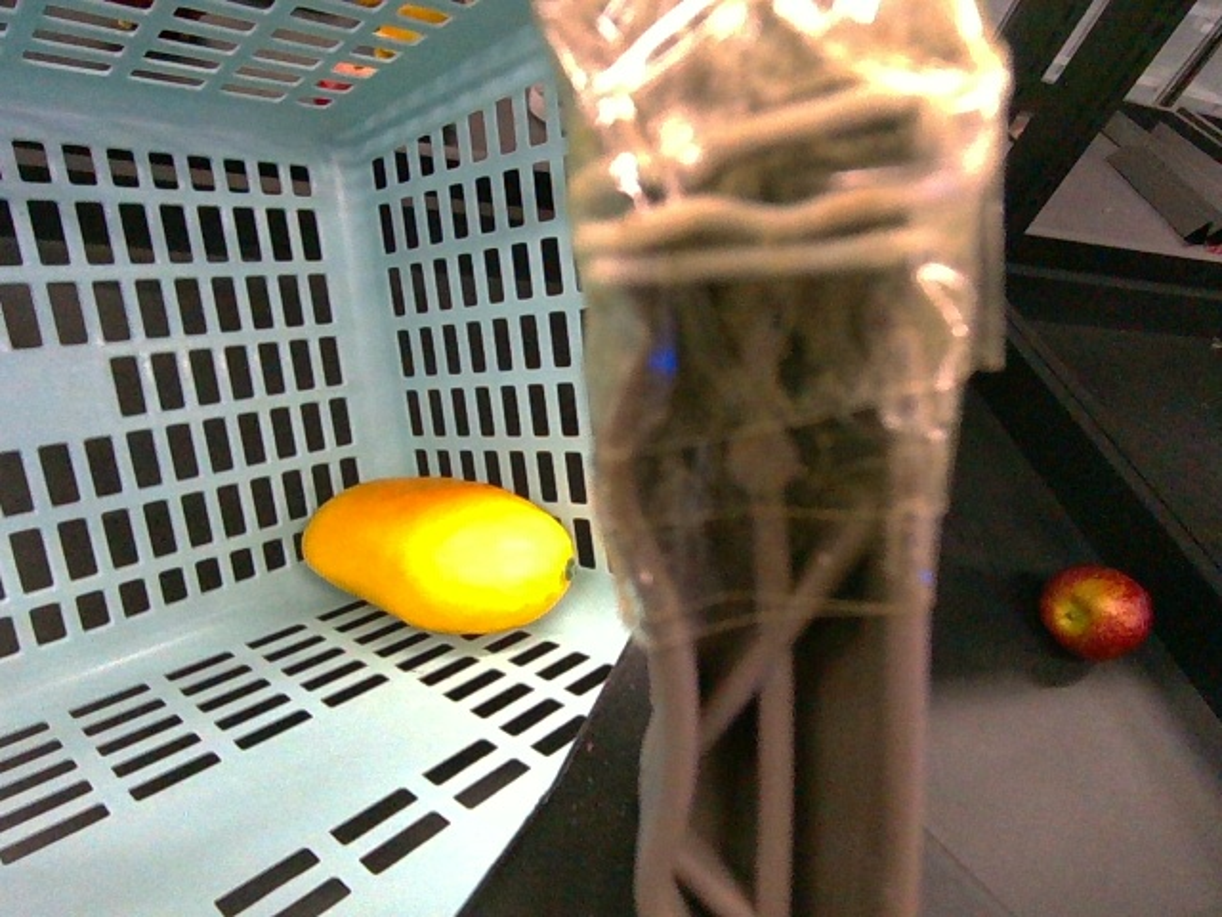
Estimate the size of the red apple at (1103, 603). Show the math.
Physical span: about 8.6 cm
Edges: (1061, 645), (1129, 578)
Apparent span = sqrt((1129 - 1061)^2 + (645 - 578)^2) = 95 px
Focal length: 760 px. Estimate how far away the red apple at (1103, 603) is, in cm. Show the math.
Depth = focal length * physical span / apparent span = 760 * 8.6 / 95 = 68.8 cm
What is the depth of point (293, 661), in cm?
28.9
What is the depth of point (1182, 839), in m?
0.576
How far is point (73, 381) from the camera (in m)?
0.273
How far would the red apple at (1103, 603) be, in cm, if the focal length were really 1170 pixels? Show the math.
Depth = focal length * physical span / apparent span = 1170 * 8.6 / 95 = 105.9 cm
